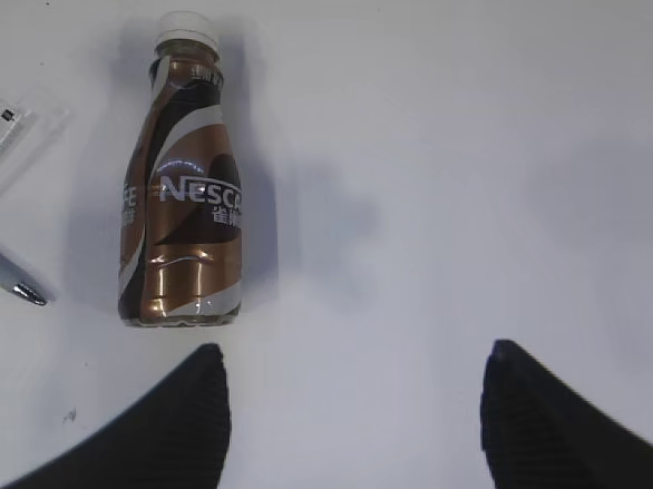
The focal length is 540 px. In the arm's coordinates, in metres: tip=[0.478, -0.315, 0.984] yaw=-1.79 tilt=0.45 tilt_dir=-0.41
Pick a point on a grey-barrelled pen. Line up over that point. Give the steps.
Grey-barrelled pen: pixel (16, 281)
Where the gripper would land: (316, 291)
Gap right in the image ≈ -0.158 m
Gap up in the image ≈ 0.009 m
Image right, in the arm's axes = (cos(yaw), sin(yaw)) = (cos(-1.79), sin(-1.79)) = (-0.217, -0.976)
Image up, in the arm's axes = (-sin(yaw), cos(yaw)) = (0.976, -0.217)
Move = gap right × image right + gap up × image up = -0.158 × (-0.217, -0.976) + 0.009 × (0.976, -0.217) = (0.043, 0.152) m
Target = tip + move = (0.478, -0.315) + (0.043, 0.152) = (0.521, -0.163) m
Length of the move = √(0.043² + 0.152²) = 0.158 m
Lined up before moving (within 0.02 m)? 0.158 ≥ 0.02, so no
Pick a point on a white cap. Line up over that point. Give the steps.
White cap: pixel (176, 25)
Where the gripper would land: (316, 291)
Gap right in the image ≈ -0.073 m
Gap up in the image ≈ 0.142 m
Image right, in the arm's axes = (cos(yaw), sin(yaw)) = (cos(-1.79), sin(-1.79)) = (-0.217, -0.976)
Image up, in the arm's axes = (-sin(yaw), cos(yaw)) = (0.976, -0.217)
Move = gap right × image right + gap up × image up = -0.073 × (-0.217, -0.976) + 0.142 × (0.976, -0.217) = (0.154, 0.040) m
Target = tip + move = (0.478, -0.315) + (0.154, 0.040) = (0.632, -0.275) m
Length of the move = √(0.154² + 0.040²) = 0.159 m
Lined up before moving (within 0.02 m)? 0.159 ≥ 0.02, so no
